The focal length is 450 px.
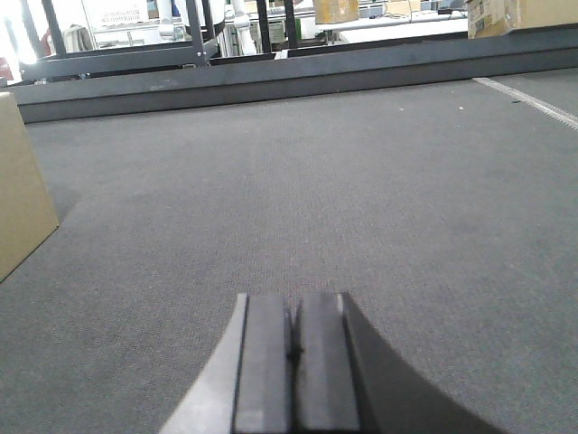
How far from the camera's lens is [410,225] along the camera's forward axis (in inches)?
16.64

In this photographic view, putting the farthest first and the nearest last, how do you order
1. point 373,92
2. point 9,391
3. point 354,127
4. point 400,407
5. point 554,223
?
point 373,92, point 354,127, point 554,223, point 9,391, point 400,407

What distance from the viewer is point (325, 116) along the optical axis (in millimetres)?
805

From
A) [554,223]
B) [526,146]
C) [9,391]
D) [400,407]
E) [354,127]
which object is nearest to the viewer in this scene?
[400,407]

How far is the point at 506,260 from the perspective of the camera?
35.5 cm

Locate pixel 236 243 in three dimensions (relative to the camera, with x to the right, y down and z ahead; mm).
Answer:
(-51, 40, 429)

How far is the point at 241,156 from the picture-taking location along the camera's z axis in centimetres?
66.5

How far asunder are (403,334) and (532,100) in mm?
590

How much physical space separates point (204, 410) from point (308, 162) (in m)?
0.541

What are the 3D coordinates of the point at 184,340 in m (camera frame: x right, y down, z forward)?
(-0.074, 0.097, 0.316)

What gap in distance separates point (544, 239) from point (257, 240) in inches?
9.75

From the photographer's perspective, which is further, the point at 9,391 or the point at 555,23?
the point at 555,23

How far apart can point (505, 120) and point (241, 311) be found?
66.0 centimetres

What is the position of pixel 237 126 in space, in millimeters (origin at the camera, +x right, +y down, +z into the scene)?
(-97, -141, 827)

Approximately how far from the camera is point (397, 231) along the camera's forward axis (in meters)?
0.415

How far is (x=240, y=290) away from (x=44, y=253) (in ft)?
0.782

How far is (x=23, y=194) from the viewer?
45.0 cm

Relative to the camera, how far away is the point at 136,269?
1.345 feet

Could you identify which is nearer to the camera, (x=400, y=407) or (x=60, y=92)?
(x=400, y=407)

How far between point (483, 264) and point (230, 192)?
0.992 feet

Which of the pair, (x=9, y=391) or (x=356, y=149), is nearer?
(x=9, y=391)

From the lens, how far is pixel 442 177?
50.9 cm

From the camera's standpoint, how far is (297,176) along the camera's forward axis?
0.566 metres
